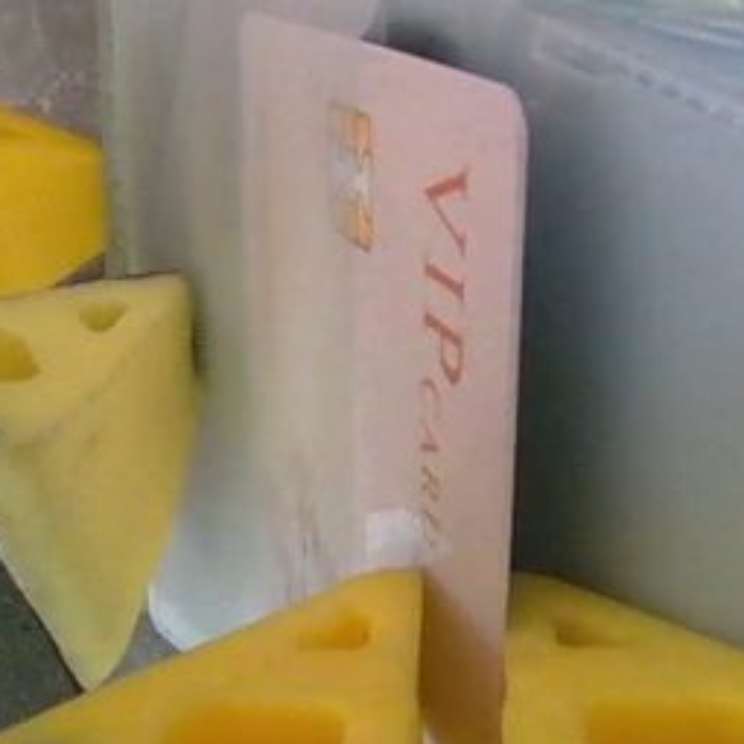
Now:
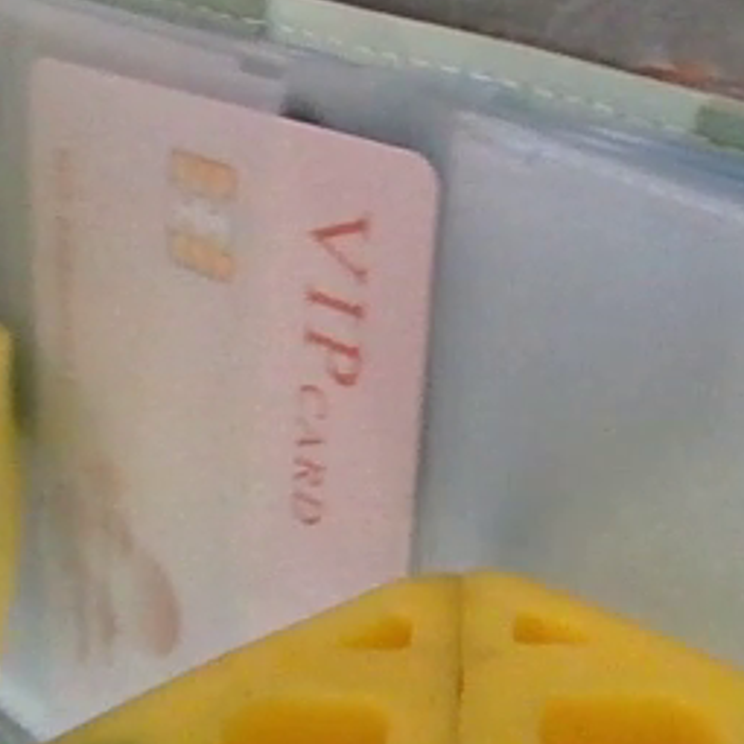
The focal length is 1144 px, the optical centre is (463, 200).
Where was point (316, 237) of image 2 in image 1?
[426, 196]
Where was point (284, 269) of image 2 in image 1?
[402, 222]
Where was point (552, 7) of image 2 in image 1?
out of view
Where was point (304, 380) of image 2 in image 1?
[419, 346]
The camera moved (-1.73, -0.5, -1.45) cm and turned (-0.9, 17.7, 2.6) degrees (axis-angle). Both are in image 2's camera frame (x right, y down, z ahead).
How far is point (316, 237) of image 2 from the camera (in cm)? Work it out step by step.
Same point in image 1: (426, 196)
Lens distortion: small
With the camera's turn undone = (426, 196) rotated by (0.9, -17.7, -2.6) degrees = (56, 187)
Shift in x = 56 - 316 = -260 px
Pixels from centre = 56 - 463 = -407 px
Depth = (focal length × move right - pixels from centre × move ahead) / shift = (1144 × (-1.73) - (-407) × (-1.45)) / (-260) = (-1979.12 - 590.15) / (-260) = -2569.27 / (-260) = 9.9 cm
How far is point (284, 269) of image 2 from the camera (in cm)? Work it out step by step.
Same point in image 1: (402, 222)
Lens distortion: small
With the camera's turn undone = (402, 222) rotated by (0.9, -17.7, -2.6) degrees = (30, 216)
Shift in x = 30 - 284 = -254 px
Pixels from centre = 30 - 463 = -433 px
Depth = (focal length × move right - pixels from centre × move ahead) / shift = (1144 × (-1.73) - (-433) × (-1.45)) / (-254) = (-1979.12 - 627.85) / (-254) = -2606.97 / (-254) = 10.3 cm
